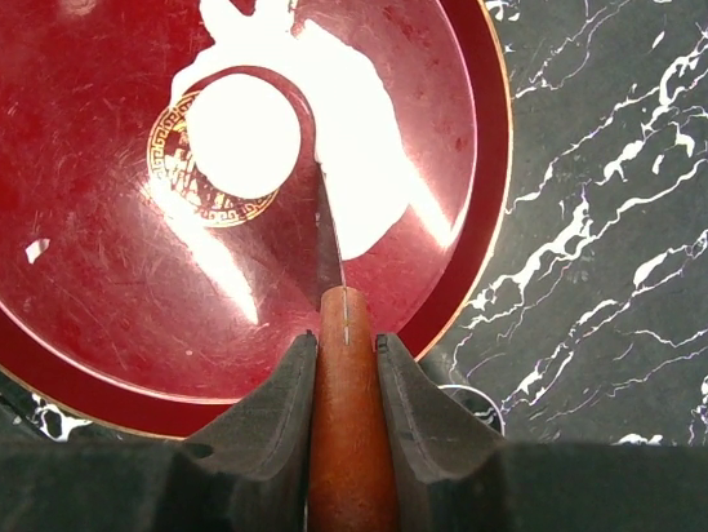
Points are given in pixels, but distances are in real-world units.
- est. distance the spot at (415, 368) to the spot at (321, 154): 7.9 in.
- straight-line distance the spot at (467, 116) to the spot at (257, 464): 10.5 in.
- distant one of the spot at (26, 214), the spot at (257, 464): The spot at (26, 214).
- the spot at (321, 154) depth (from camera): 11.7 in.
